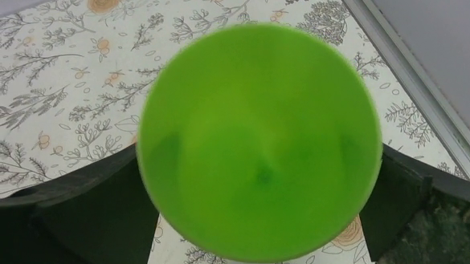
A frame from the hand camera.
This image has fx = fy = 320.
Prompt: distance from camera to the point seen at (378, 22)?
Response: 14.1 inches

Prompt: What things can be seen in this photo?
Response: A round green bowl-like object, dark gripper fingers, a surface with a leaf and branch print, and a pale strip along the right side.

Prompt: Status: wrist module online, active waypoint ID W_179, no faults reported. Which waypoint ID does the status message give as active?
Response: W_179

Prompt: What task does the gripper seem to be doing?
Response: Handling a round green object

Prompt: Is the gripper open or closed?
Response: The gripper looks open, with its dark fingers apart on either side.

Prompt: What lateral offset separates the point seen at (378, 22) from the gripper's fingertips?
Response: Right: 5.3 inches

